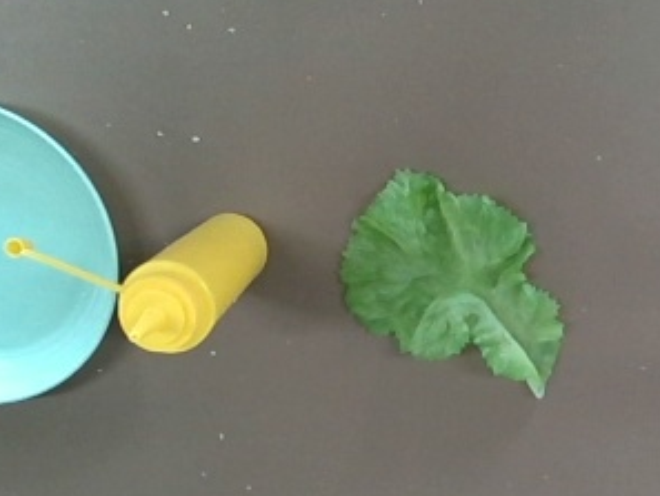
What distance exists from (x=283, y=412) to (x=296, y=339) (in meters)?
0.054

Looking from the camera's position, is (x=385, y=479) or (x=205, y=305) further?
(x=385, y=479)

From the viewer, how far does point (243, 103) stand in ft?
1.818

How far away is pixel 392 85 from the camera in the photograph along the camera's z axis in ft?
1.764

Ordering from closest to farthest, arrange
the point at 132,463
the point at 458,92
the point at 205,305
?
the point at 205,305, the point at 458,92, the point at 132,463

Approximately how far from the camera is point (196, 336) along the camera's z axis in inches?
17.17

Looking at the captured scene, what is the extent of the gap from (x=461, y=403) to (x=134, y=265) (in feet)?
0.772

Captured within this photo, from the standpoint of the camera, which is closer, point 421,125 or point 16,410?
point 421,125

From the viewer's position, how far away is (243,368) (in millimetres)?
593

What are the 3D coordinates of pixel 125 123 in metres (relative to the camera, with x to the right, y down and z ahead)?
(-0.126, -0.077, 0.568)

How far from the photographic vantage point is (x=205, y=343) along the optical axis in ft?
1.946

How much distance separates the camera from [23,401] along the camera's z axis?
0.623m

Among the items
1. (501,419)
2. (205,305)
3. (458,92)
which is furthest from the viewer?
(501,419)

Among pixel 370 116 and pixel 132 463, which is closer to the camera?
pixel 370 116

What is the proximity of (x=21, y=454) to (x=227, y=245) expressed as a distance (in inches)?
9.84

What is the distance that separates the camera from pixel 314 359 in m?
0.584

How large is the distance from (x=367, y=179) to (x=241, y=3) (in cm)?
13.0

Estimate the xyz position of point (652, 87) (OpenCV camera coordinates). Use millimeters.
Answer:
(198, -99, 514)

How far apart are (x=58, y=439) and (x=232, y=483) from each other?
0.408 ft

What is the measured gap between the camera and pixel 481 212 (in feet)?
1.771

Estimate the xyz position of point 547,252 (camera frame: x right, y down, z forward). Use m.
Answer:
(0.141, 0.003, 0.545)

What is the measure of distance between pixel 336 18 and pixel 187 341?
223 mm

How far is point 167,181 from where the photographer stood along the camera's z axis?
22.54 inches
